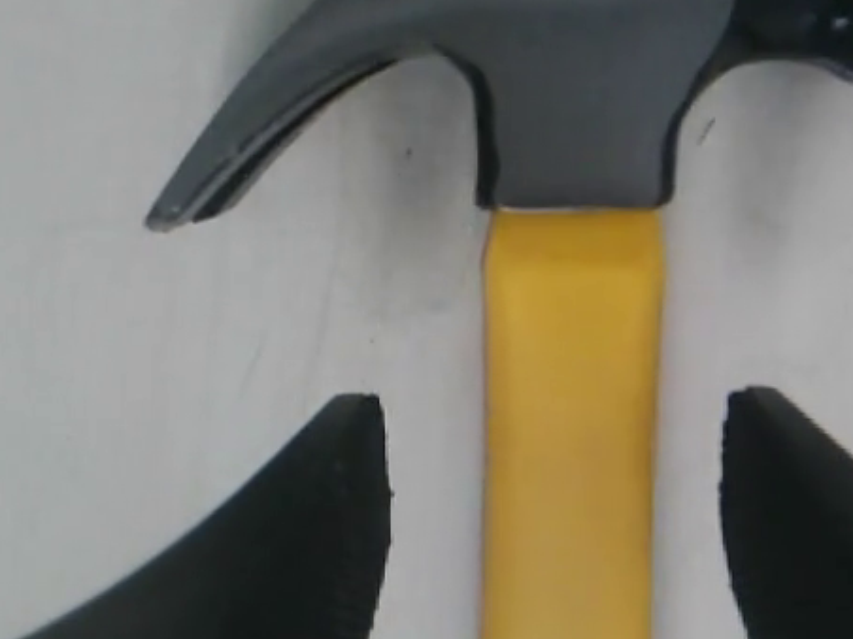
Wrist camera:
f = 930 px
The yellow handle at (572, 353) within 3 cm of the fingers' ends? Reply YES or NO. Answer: YES
